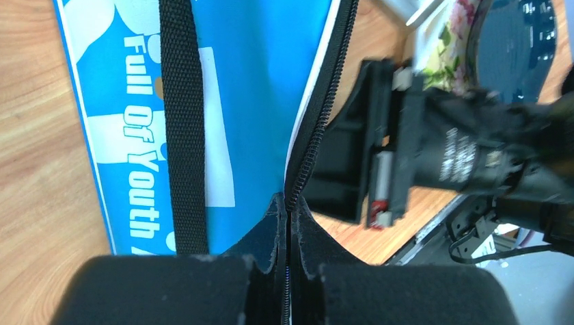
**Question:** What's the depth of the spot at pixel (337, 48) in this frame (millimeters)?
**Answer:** Its depth is about 118 mm.

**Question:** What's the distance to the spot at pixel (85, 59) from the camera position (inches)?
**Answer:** Looks like 7.5 in.

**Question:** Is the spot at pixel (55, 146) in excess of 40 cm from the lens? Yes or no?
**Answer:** No.

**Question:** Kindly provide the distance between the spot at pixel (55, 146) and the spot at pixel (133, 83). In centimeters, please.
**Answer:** About 6.5 cm.

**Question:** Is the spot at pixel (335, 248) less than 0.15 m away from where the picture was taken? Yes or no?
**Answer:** Yes.

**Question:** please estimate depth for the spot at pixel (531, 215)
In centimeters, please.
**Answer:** Roughly 34.8 cm from the viewpoint.

